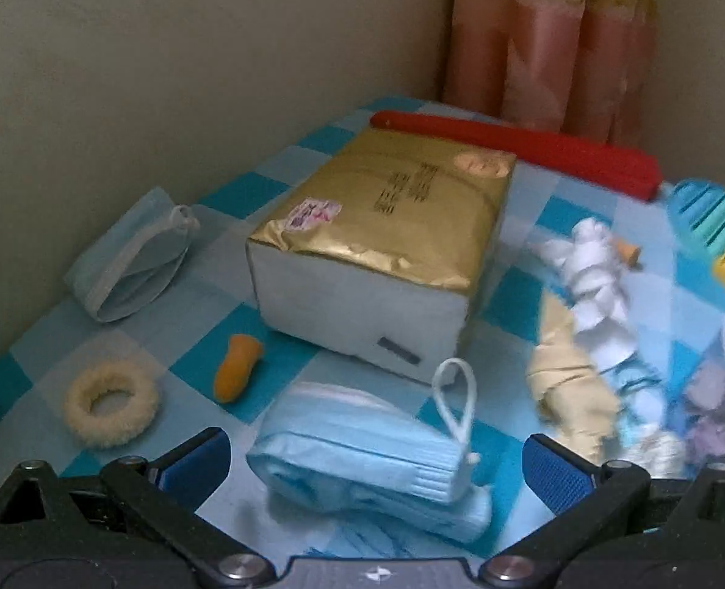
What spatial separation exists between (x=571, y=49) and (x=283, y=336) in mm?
444

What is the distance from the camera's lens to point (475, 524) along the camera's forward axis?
0.422ft

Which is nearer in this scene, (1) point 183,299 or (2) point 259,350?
(2) point 259,350

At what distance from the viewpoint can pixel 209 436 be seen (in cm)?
12.5

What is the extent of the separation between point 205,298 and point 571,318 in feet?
0.602

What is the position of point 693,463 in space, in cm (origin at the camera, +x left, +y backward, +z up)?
(-14.6, -15.1, -7.2)

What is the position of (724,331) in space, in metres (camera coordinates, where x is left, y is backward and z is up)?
(-0.152, -0.147, -0.012)

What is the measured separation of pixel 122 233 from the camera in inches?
9.13

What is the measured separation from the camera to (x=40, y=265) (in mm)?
219

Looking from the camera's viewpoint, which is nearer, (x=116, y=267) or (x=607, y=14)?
(x=116, y=267)

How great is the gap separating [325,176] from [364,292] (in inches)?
2.76

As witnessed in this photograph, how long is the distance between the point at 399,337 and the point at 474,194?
3.03 inches

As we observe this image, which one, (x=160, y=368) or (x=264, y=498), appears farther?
(x=160, y=368)

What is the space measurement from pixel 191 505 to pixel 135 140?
0.754 ft

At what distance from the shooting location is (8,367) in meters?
0.195

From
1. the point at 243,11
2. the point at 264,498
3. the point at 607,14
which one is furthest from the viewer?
the point at 607,14

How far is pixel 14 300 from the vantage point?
20.7cm

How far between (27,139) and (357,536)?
9.74 inches

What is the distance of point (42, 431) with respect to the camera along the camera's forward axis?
16.8 cm

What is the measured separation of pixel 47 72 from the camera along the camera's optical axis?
175mm

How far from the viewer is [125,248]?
0.731ft

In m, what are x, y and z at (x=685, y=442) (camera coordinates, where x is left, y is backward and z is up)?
(-0.144, -0.158, -0.063)

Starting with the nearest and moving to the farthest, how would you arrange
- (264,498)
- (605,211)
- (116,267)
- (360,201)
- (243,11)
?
(264,498) → (360,201) → (116,267) → (243,11) → (605,211)
